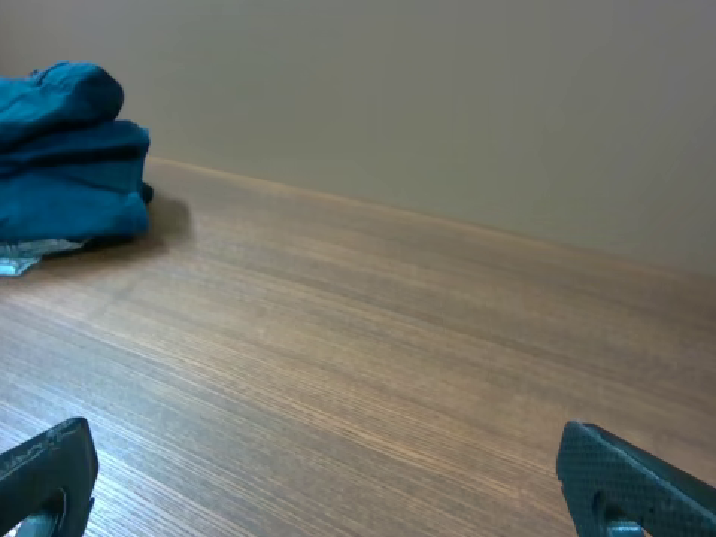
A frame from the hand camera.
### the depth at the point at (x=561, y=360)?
404 mm

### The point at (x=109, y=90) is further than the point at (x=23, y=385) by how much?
161 mm

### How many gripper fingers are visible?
Two

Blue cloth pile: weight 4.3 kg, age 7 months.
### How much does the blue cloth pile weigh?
4.3 kg

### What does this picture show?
A folded pile of blue cloth sits at the left of a brown wood-grain surface in front of a plain wall, with dark gripper fingers at the bottom corners.

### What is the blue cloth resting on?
A brown wood-grain surface

